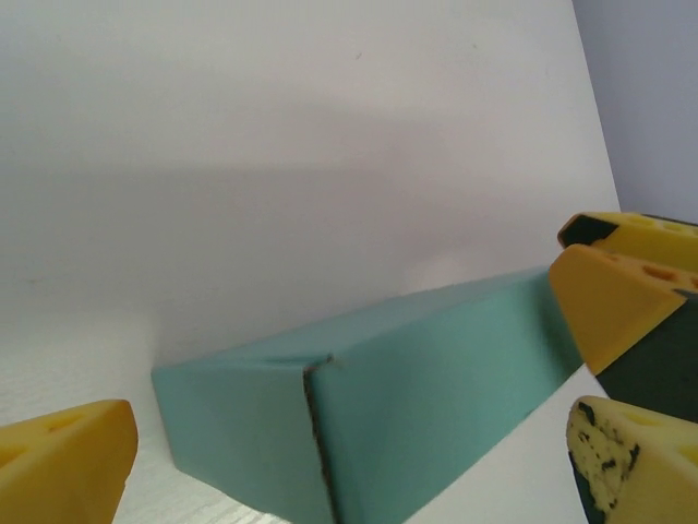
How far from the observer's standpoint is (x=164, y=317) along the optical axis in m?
0.170

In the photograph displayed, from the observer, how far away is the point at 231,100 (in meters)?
0.205

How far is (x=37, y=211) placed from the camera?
147 mm

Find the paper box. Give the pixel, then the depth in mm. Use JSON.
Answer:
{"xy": [382, 393], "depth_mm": 103}

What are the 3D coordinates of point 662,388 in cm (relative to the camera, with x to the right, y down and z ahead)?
(10.1, 4.0, 13.5)

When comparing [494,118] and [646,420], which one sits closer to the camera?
[646,420]

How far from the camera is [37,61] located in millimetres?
154

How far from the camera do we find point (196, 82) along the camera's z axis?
19.4 centimetres

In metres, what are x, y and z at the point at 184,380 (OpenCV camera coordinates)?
(-0.053, 0.039, 0.141)

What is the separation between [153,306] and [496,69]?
378 mm

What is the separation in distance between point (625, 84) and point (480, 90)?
39.7 centimetres

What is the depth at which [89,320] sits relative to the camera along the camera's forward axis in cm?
15.3

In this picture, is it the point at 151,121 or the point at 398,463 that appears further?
the point at 151,121

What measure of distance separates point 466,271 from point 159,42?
0.238 meters

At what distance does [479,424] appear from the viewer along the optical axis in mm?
127

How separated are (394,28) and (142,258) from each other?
241 mm

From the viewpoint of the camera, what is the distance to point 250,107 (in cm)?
21.2

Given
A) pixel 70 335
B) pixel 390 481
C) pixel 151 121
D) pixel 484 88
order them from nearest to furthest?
pixel 390 481 → pixel 70 335 → pixel 151 121 → pixel 484 88
